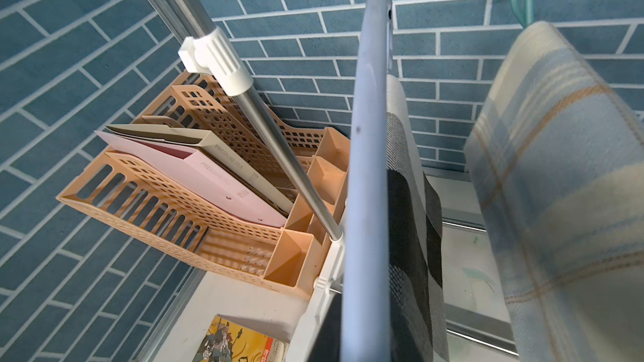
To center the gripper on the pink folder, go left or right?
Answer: Left
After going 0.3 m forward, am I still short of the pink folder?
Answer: No
